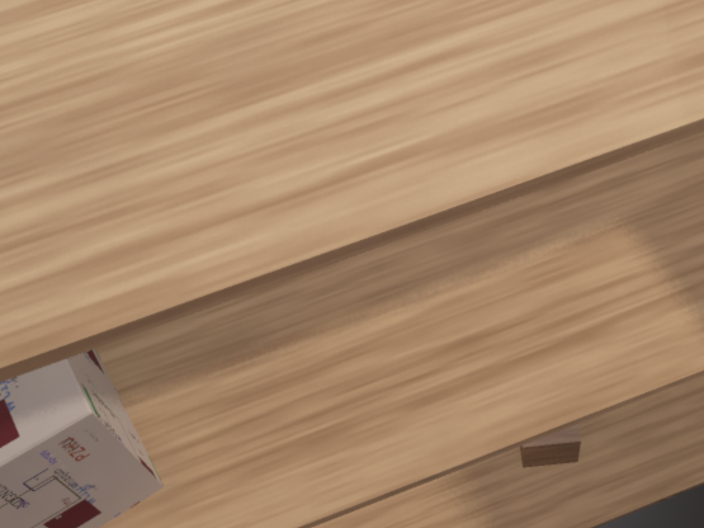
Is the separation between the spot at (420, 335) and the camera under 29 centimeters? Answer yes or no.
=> No.
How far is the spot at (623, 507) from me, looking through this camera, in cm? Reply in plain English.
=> Close to 49.9 centimeters.
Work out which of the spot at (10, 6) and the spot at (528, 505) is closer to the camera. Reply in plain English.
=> Should be the spot at (10, 6).
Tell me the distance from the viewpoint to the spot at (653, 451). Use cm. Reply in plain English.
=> Maybe 51.3 centimeters.
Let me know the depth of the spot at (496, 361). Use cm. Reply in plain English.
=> Its depth is about 37.6 centimeters.
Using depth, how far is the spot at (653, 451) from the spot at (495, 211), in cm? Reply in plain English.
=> roughly 19.3 centimeters
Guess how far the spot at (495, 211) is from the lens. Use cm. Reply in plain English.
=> The depth is 41.6 centimeters.
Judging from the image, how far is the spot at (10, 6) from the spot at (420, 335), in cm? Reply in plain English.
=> Roughly 19.9 centimeters in a straight line.
